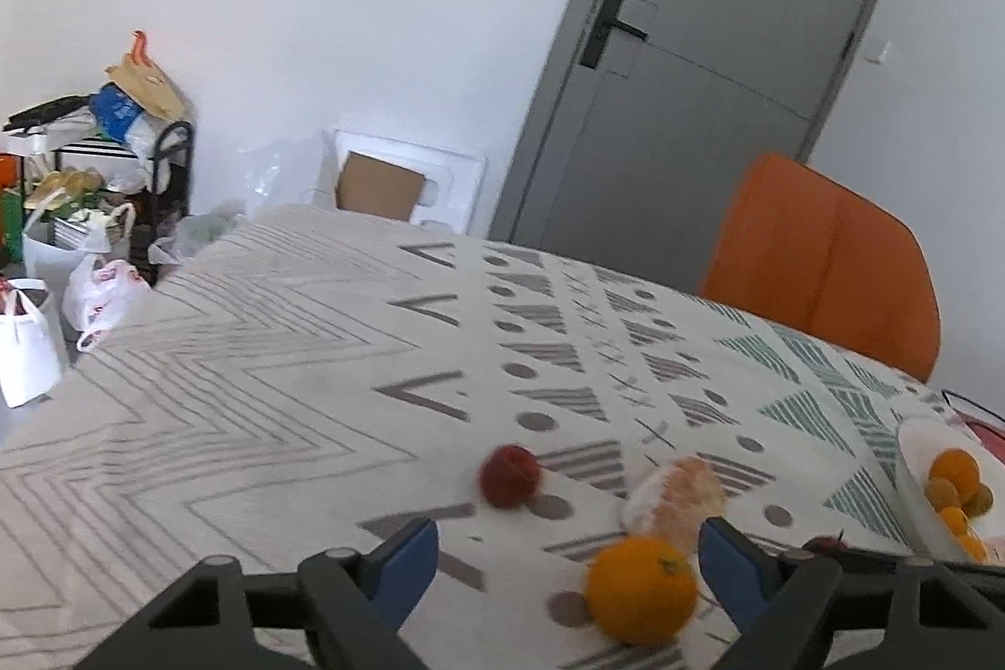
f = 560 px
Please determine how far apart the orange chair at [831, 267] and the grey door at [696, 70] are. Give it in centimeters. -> 96.5
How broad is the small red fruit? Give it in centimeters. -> 2.4
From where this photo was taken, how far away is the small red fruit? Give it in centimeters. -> 21.0
